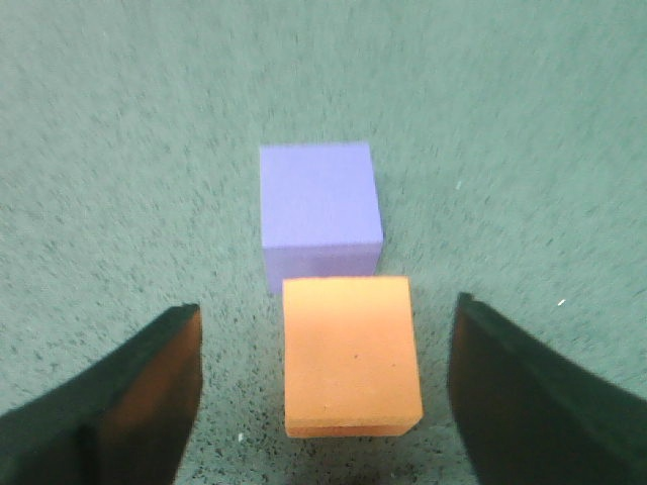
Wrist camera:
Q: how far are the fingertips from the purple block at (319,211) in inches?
5.4
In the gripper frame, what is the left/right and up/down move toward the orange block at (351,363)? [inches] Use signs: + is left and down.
-0.5, 2.3
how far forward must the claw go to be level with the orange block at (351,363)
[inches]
3.2
